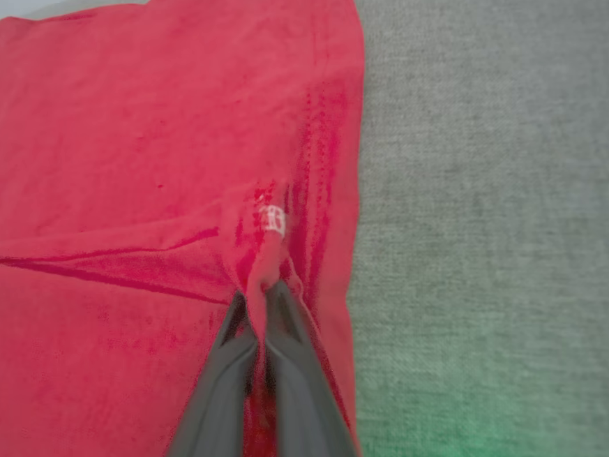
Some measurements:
### Distance of the spot at pixel (241, 337) from the lens? A rough figure will do.
76 mm

### For this photo, is the spot at pixel (378, 313) or the spot at pixel (179, 156) closer to the camera?
the spot at pixel (378, 313)

### What distance separates the spot at pixel (337, 210) from the camera? A rough figure will do.
108 mm

### Depth of the spot at pixel (575, 87) from the viewer? A rough figure will do.
124 mm

